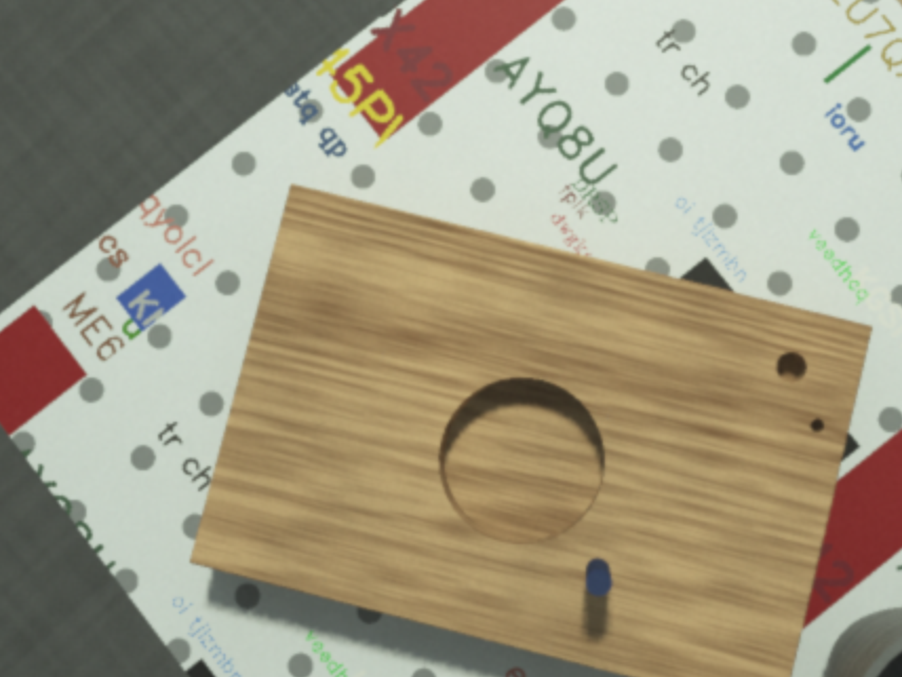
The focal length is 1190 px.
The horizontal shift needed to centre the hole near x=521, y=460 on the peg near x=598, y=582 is 4.0 cm.
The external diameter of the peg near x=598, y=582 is 0.7 cm.
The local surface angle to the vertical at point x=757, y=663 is 90°.
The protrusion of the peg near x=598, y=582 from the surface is 2.6 cm.
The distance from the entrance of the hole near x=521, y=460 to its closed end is 1.4 cm.
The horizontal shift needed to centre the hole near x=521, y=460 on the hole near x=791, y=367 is 8.7 cm.
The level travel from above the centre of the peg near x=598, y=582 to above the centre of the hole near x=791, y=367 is 8.5 cm.
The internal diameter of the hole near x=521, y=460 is 5.1 cm.
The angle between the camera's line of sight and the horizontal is 83°.
